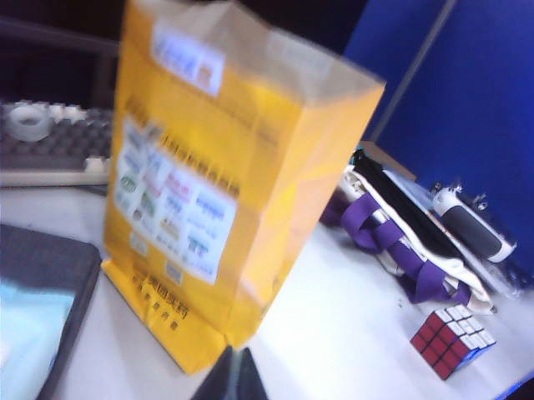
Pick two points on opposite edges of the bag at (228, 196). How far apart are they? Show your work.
Real size ≈ 16.8 cm
Edge pixels: (113, 138), (307, 236)
Apparent size = √((307 − 113)² + (236 − 138)²) = 217 px
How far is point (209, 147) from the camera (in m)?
0.232
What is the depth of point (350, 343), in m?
0.440
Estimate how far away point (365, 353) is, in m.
0.435
